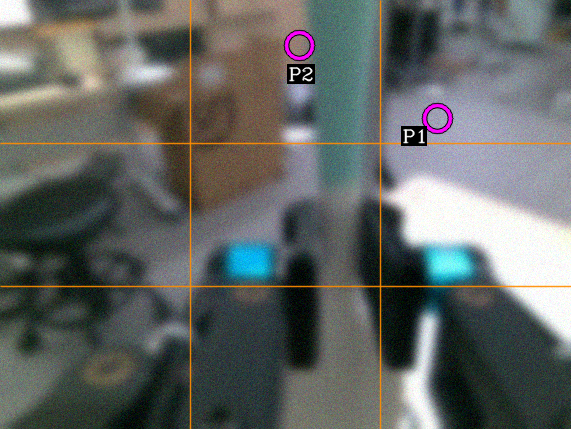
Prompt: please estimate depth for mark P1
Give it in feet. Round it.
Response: 9 ft.

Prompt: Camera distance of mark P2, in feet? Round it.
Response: 10 ft.

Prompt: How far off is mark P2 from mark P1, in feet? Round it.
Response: 4 ft.

